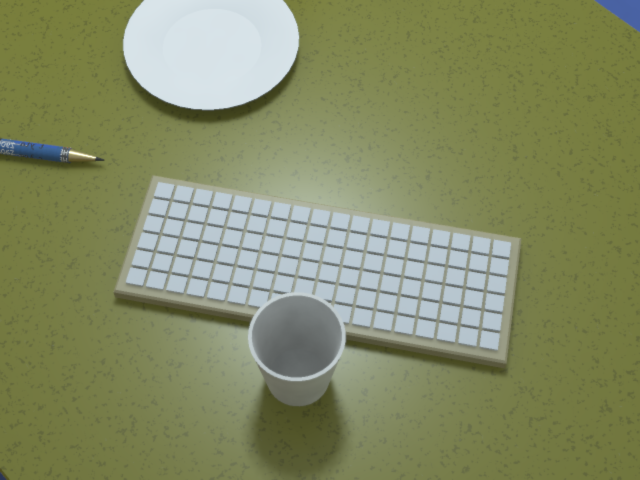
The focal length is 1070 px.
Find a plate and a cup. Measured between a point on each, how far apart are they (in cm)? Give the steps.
Plate: at (210, 49), depth ≈ 112.9 cm
Cup: at (297, 346), depth ≈ 95.4 cm
Difference in the image plane ≈ 31.0 cm
Depth difference = 112.9 - 95.4 = 17.5 cm
Straight-line distance = √(difference in the image plane² + depth difference²) = √(31.0² + 17.5²) = 35.6 cm
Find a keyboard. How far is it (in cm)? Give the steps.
Location: (327, 259)
Edge pixels: (132, 234), (513, 303)
Span in the image = √((513 - 132)² + (303 - 234)²) = 387 px
True span ≈ 35.8 cm
Depth = focal length × true span / span in the image = 1070 × 35.8 / 387 = 99.0 cm
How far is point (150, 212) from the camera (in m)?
1.012
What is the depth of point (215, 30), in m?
1.142
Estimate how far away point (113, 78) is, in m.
1.114
